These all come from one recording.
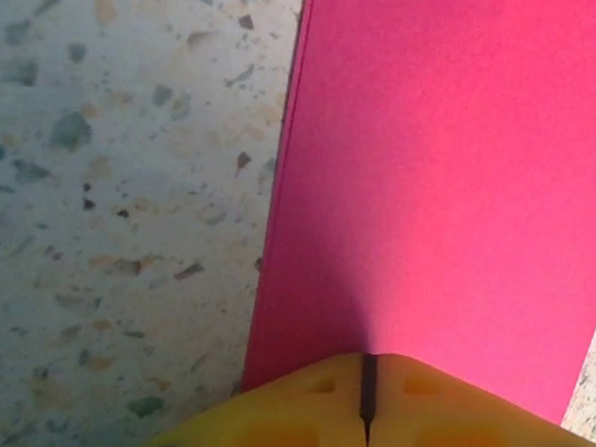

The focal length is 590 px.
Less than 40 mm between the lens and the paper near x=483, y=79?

no

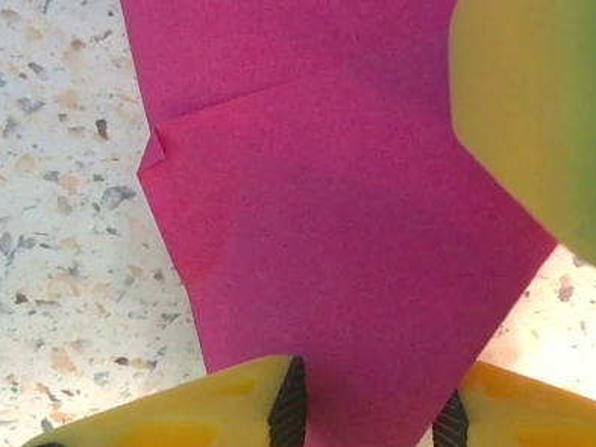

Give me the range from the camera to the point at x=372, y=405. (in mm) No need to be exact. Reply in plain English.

Its depth is about 97 mm.

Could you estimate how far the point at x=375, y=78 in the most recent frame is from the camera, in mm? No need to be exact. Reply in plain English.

Roughly 95 mm from the viewpoint.

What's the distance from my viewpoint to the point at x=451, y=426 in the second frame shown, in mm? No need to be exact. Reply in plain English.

81 mm from the camera.

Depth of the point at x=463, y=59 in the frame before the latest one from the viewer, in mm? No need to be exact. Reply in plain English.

Roughly 81 mm.

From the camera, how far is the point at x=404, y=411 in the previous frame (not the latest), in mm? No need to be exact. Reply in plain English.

The depth is 72 mm.

